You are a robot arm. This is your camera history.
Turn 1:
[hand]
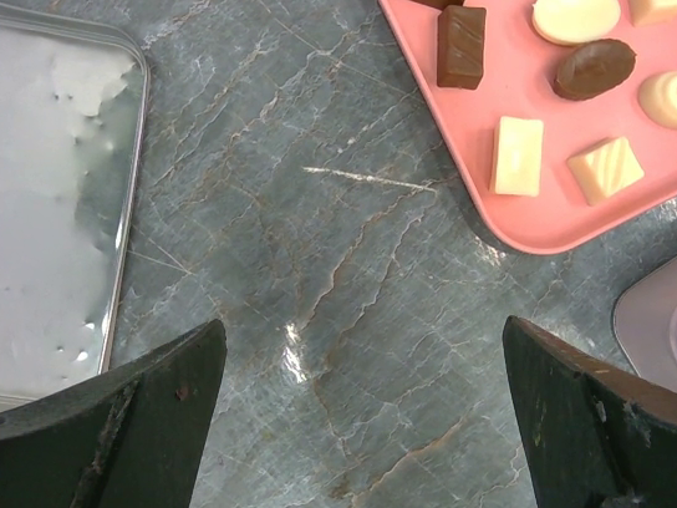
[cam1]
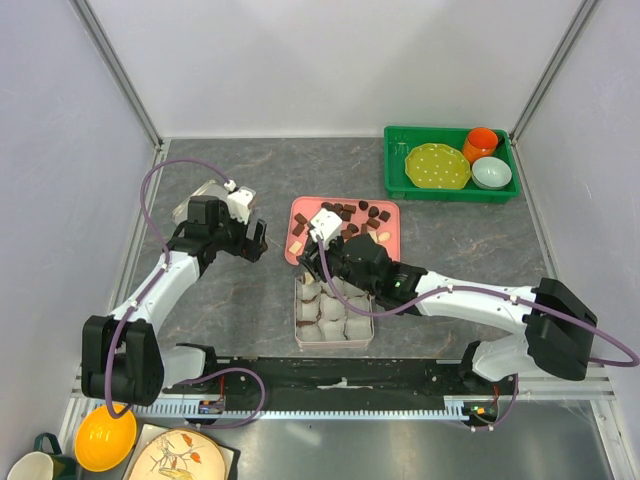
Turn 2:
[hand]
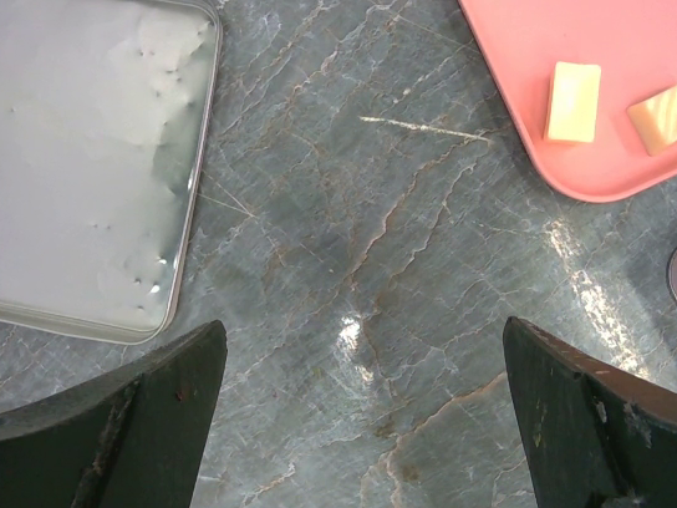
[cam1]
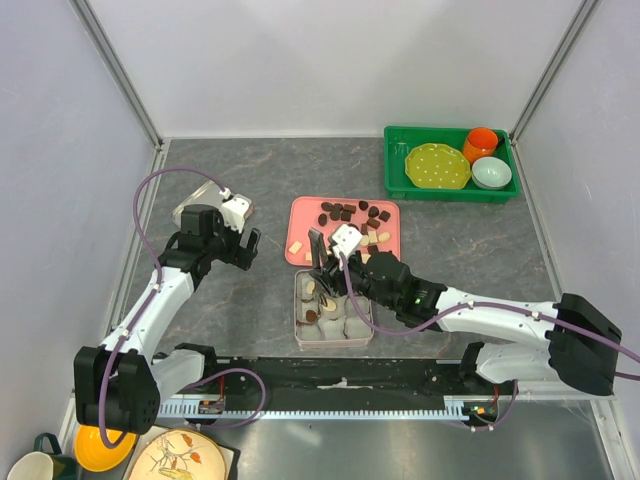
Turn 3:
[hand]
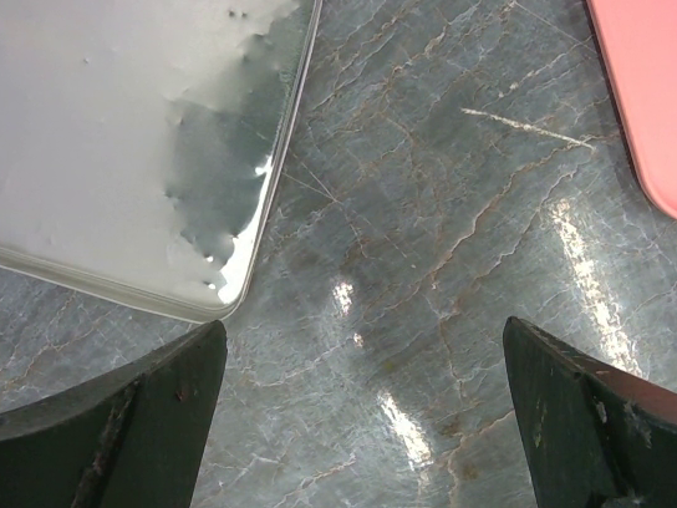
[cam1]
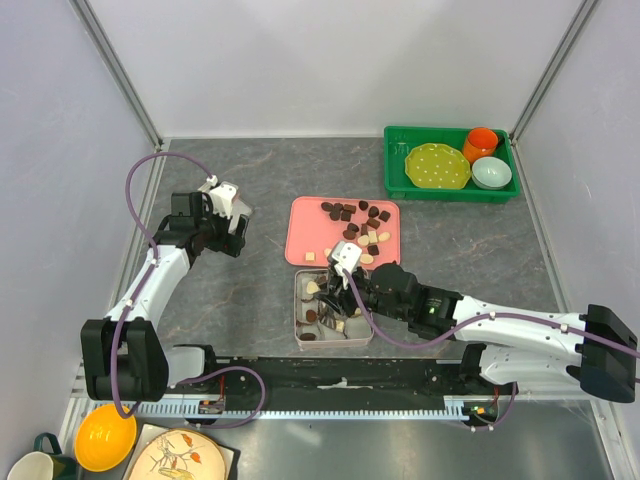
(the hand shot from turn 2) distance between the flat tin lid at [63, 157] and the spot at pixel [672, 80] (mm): 315
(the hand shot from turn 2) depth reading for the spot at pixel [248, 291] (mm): 260
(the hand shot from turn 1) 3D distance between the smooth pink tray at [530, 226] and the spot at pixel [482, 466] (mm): 124
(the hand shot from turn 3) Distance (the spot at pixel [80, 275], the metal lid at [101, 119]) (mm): 80
